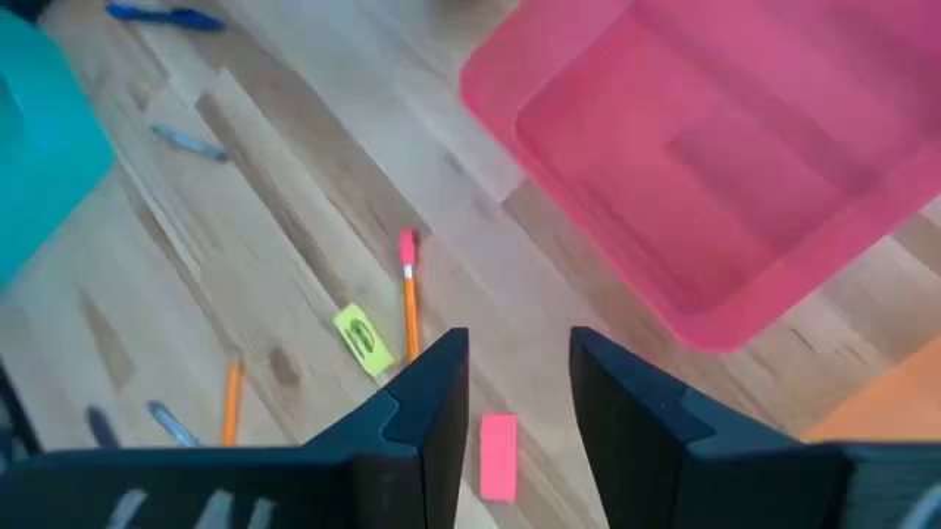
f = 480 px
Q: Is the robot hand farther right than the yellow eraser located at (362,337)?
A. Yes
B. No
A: A
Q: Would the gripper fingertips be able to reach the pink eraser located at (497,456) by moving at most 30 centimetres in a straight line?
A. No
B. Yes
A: B
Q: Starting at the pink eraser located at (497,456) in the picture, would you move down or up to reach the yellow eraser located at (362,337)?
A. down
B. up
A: B
